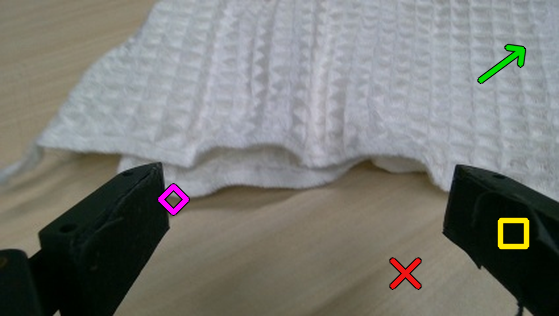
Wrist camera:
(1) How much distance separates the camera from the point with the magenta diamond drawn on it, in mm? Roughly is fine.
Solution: 139 mm.
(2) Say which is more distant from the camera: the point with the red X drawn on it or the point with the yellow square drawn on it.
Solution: The point with the red X drawn on it.
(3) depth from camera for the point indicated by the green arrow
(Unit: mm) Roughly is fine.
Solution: 170 mm.
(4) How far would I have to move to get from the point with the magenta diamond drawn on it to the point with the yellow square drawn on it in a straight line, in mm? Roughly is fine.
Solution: 129 mm.
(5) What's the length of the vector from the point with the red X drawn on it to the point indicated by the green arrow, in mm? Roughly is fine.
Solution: 155 mm.
